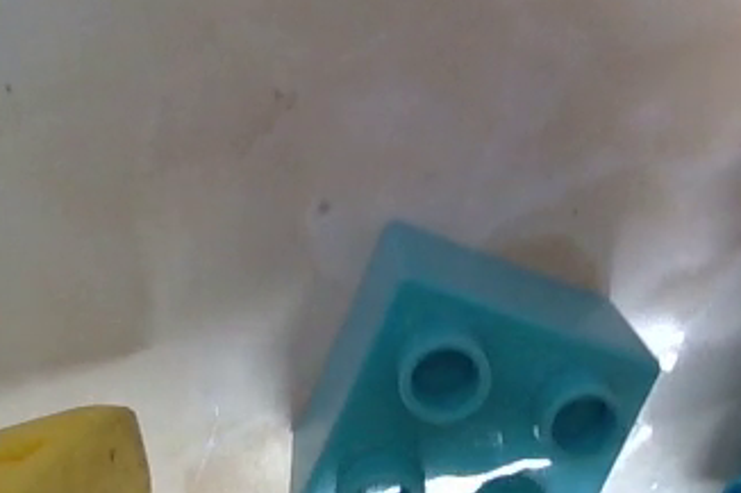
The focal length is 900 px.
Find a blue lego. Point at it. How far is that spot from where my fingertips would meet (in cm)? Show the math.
Where the fingertips would meet: at (485, 458), depth ~ 9.4 cm
Blue lego: at (471, 414), depth ~ 9.5 cm
Ahead = object depth - fingertip depth = 9.5 - 9.4 = 0.1 cm
Right of the fingertips ~ -0.2 cm
Down from the fingertips ~ -0.4 cm
Straight-line distance = sqrt(ahead**2 + right**2 + down**2) = sqrt(0.1**2 + (-0.2)**2 + (-0.4)**2) = 0.5 cm
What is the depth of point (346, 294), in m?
0.111
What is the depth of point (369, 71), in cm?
10.6
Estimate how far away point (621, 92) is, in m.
0.112
